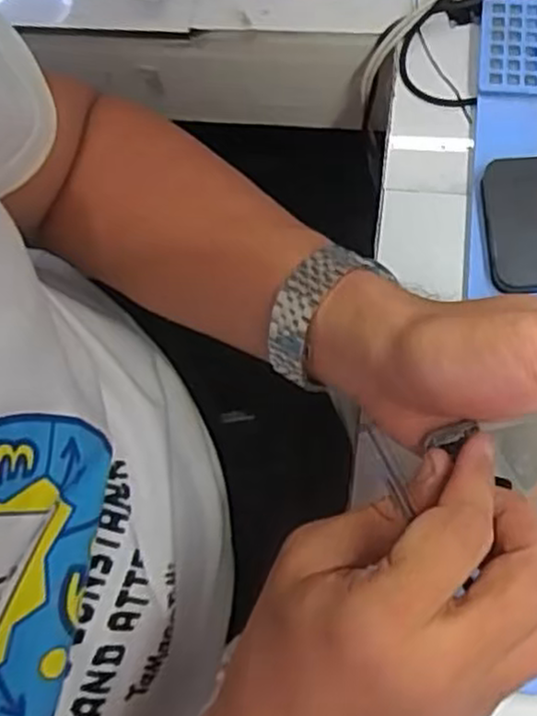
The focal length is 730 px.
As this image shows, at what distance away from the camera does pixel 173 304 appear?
15.56 inches

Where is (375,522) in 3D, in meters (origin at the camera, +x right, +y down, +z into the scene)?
(0.044, 0.062, 0.297)

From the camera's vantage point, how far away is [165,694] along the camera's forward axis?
0.41 m

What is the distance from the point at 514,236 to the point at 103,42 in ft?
1.05

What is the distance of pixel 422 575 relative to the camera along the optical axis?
0.25m

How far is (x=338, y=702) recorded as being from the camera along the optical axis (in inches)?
10.04

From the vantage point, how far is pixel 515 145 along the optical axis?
1.288 feet

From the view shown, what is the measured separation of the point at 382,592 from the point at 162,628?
17.7 cm

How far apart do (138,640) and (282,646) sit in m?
0.14

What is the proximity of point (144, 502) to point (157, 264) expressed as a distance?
12.2 centimetres

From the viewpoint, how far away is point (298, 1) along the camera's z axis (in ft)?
1.52

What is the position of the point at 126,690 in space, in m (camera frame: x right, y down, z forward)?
(-0.061, 0.151, 0.386)

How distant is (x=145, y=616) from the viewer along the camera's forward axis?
0.38m

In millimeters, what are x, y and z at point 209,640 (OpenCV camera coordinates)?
(-27, 152, 444)

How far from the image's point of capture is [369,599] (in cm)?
24.9

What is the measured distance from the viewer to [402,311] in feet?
0.96
